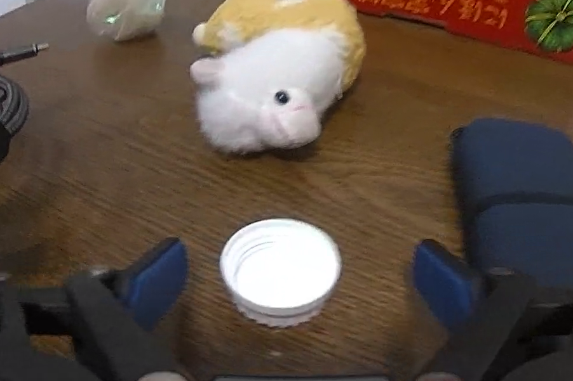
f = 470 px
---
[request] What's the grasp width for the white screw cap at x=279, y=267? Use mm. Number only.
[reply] 42
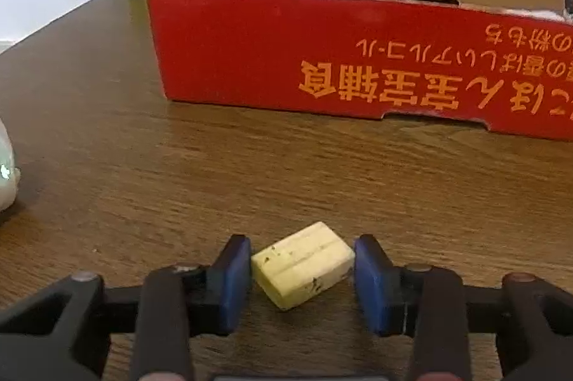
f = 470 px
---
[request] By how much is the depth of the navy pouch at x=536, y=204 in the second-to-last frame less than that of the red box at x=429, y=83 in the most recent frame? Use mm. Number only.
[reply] 64
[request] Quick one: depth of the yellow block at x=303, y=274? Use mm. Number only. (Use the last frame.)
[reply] 148
